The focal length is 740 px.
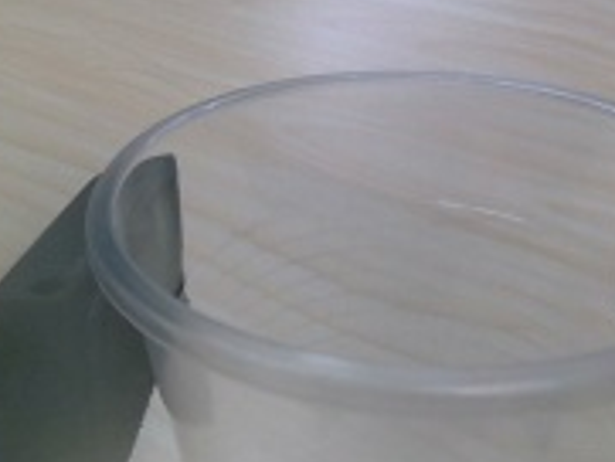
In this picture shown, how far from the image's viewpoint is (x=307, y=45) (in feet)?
1.005

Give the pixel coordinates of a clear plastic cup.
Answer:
(436,249)

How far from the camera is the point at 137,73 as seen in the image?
1.003 feet

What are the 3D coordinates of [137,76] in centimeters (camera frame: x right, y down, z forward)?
(-7.0, -6.4, 30.5)

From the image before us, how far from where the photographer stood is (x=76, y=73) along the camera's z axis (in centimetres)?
31.0

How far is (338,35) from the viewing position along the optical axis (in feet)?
1.015

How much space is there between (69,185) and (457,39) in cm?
16.3

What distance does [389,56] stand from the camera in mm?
295

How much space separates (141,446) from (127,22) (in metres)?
0.209

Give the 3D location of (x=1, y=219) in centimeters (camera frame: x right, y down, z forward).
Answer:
(-10.3, -0.5, 25.6)

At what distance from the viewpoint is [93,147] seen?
27.6cm

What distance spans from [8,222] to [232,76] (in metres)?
0.102

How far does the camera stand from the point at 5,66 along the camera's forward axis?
0.320 m

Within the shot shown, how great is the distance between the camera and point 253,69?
299 millimetres
